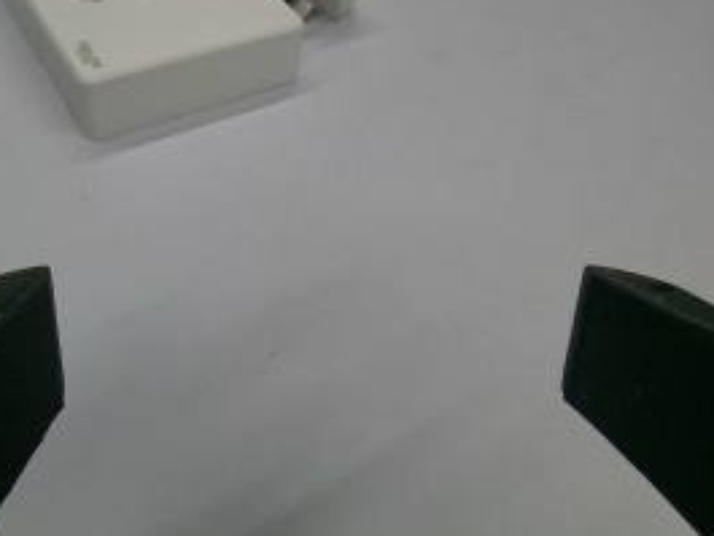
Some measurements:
Compute the depth of the spot at pixel (98,480) in camera coordinates.
Answer: 0.132 m.
What is the distance between the spot at pixel (289,281) and the spot at pixel (98,480), measured point to point?
Answer: 0.078 m.
Depth to the spot at pixel (227,28), please.
Answer: 0.205 m.
